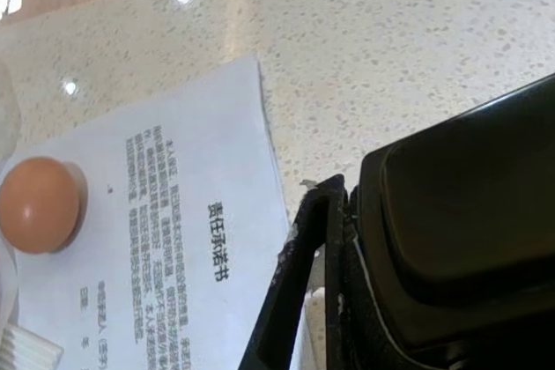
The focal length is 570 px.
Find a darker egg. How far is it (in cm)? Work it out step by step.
Position in the image: (38, 205)
Endpoints: (41, 156), (41, 254)
Span in pixels = 254 - 156 = 98 px
Real span ≈ 5.8 cm
Distance from the camera = focal length × real span / span in pixels = 570 × 5.8 / 98 = 33.7 cm
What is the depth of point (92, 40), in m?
0.401
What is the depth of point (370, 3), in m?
0.332
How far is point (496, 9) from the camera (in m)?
0.304
